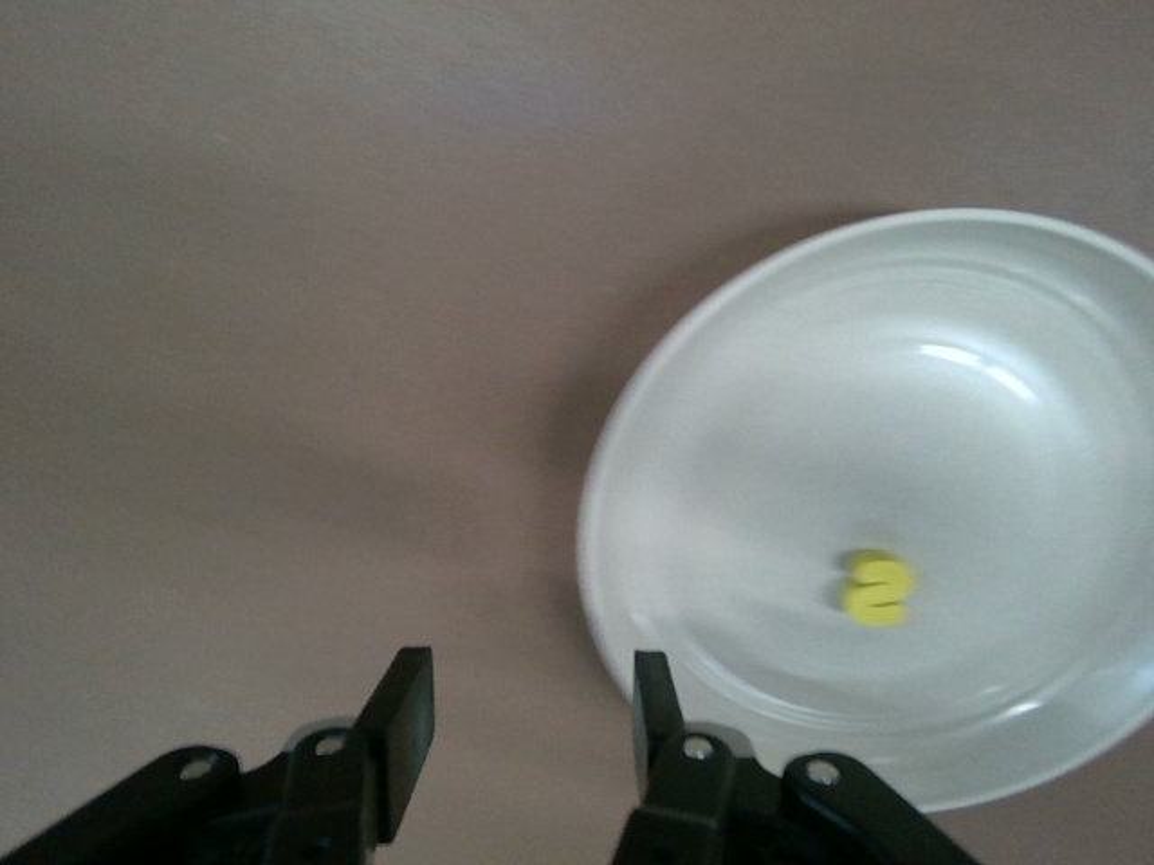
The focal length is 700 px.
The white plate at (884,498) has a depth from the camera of 9.0 inches.
